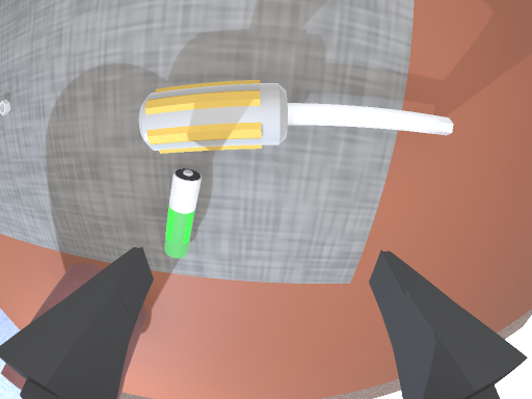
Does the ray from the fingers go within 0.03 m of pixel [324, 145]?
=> no
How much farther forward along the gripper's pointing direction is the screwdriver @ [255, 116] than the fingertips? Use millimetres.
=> 26 mm in the pointing direction.
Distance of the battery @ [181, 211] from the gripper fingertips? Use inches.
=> I estimate 2.2 in.
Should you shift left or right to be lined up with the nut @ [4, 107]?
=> Left, no doubt.
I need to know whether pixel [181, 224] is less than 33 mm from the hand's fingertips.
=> no
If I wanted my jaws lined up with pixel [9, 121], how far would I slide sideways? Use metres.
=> Something like 0.181 m left.
